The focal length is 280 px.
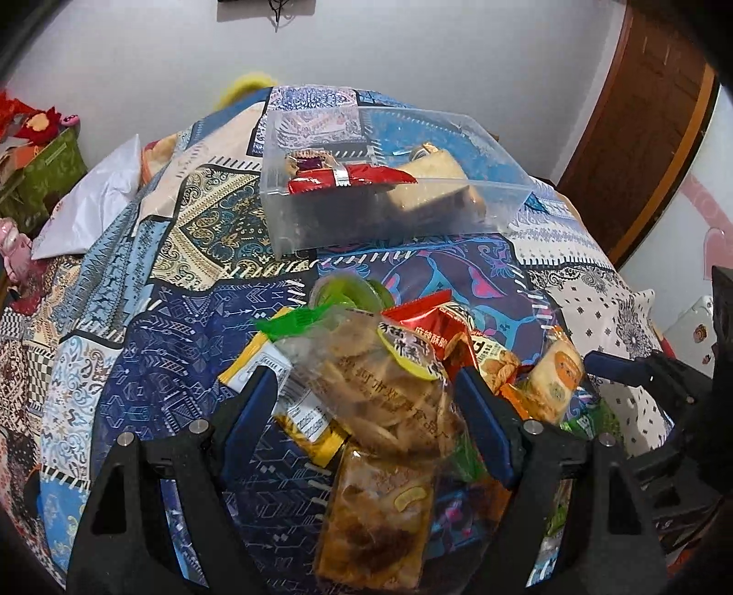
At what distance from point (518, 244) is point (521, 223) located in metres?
0.058

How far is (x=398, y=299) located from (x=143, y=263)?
251 mm

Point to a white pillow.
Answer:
[96,202]

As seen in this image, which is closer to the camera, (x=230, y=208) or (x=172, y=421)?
(x=172, y=421)

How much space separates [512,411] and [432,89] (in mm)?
1541

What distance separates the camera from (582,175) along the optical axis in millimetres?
1479

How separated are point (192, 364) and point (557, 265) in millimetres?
371

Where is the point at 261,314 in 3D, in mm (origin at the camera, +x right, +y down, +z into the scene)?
(-77, 13, 195)

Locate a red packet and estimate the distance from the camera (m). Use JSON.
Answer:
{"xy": [348, 176], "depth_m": 0.186}

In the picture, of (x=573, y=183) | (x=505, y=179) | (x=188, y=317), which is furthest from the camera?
(x=573, y=183)

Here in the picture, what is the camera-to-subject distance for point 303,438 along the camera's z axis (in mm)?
130

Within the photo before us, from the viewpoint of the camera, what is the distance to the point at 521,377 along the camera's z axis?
14.9cm

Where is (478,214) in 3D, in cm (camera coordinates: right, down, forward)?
(11.0, -7.9, 25.3)

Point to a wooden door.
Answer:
(642, 115)

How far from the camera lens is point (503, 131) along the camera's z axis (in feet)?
4.584

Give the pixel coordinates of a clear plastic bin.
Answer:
(394,202)

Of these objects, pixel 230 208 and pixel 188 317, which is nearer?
pixel 188 317

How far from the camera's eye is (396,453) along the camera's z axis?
105mm

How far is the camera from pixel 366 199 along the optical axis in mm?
205

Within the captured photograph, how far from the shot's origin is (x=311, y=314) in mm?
121

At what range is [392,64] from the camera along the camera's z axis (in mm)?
989
